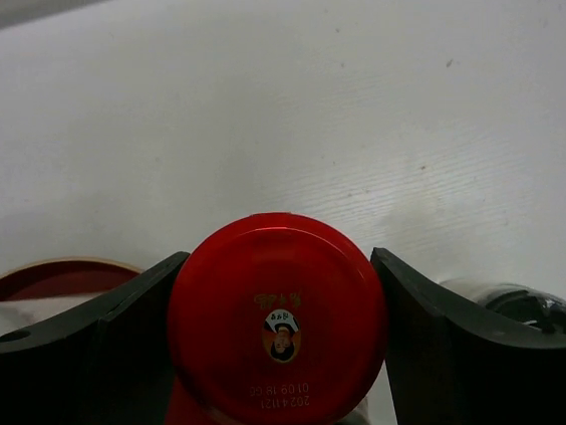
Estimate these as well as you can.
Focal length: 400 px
Find the depth of the point at [454, 92]. Measure in millimetres. Leave out the unit. -> 314
What's the 3D distance the point at [398, 1] to the point at [454, 92] (millimetres)? Leave out the unit. -> 94
What distance separates the point at [208, 117] from the point at [41, 101] (millimetres)? Leave out the unit. -> 159
Find the real distance, not the image one, between the point at [377, 415] and the point at [307, 117]. Measure in millimetres. Leave out the unit. -> 237
Depth reading at the point at [398, 1] (millimetres)? Leave out the unit. -> 332
Would you say the point at [98, 328] is behind the point at [307, 117], depth-wise, from the camera's view? -> Nope
